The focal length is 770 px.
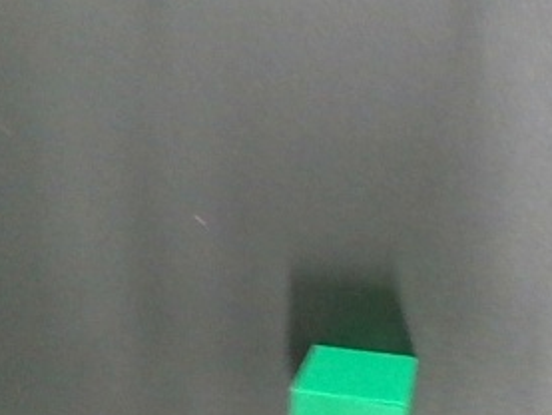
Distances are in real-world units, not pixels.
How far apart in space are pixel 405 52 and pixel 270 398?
0.125 m

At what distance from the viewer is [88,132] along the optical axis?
0.855 feet

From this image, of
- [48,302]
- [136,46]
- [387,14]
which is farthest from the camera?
[48,302]

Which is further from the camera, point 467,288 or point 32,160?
point 32,160

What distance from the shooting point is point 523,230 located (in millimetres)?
233

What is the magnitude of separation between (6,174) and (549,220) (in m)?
0.178

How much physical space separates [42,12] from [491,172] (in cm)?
14.9

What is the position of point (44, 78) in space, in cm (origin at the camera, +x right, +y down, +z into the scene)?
(-7.3, -4.1, 26.0)

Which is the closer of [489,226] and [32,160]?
[489,226]

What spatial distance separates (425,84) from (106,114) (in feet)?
0.337

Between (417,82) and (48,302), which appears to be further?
(48,302)

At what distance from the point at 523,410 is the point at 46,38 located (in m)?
0.195

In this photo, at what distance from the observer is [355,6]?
0.231 m

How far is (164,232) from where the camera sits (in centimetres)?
26.2

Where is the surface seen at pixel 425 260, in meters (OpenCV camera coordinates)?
(0.048, 0.017, 0.243)

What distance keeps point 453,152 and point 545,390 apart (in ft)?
0.275

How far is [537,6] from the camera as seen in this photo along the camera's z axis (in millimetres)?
218

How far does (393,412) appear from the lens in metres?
0.222

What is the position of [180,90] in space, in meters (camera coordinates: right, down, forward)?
(-0.029, -0.037, 0.250)

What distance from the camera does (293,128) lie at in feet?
0.800

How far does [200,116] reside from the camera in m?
0.250

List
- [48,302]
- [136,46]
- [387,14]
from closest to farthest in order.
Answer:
[387,14] → [136,46] → [48,302]

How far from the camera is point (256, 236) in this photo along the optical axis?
0.255 metres
